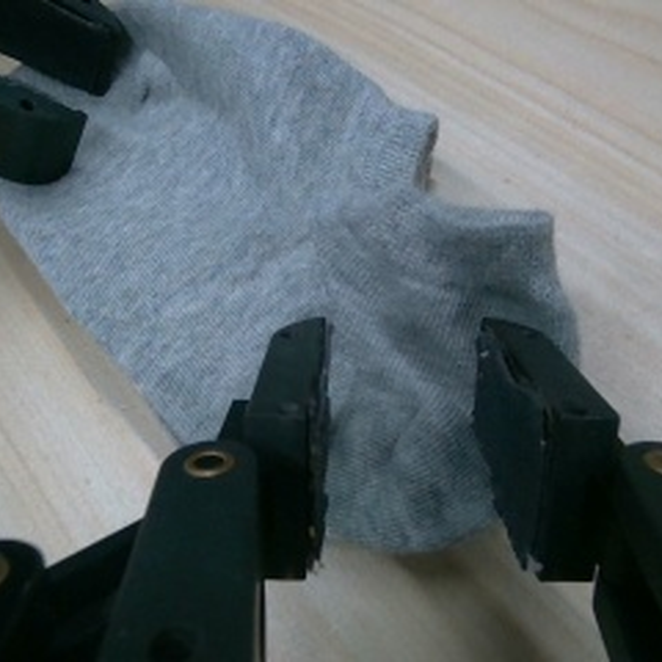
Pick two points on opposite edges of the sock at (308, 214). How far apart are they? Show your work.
Physical span ≈ 7.3 cm
Endpoints: (169, 429), (385, 96)
Span in pixels = sqrt((385 - 169)^2 + (429 - 96)^2) = 397 px
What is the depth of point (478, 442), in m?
0.090
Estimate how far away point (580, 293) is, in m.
0.124
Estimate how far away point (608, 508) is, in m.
0.069
